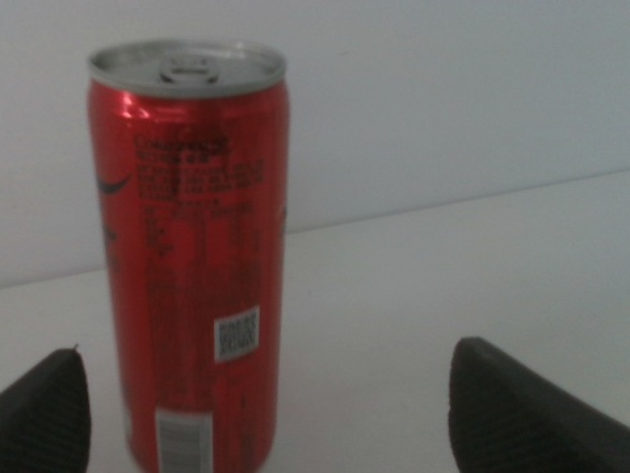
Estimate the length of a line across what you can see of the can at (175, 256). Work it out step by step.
Physical size ≈ 5.4 cm
Edge pixels: (106, 256), (282, 256)
Apparent size = 282 − 106 = 176 px
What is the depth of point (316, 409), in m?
0.254
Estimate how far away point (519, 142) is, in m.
0.411
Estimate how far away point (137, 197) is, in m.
0.157
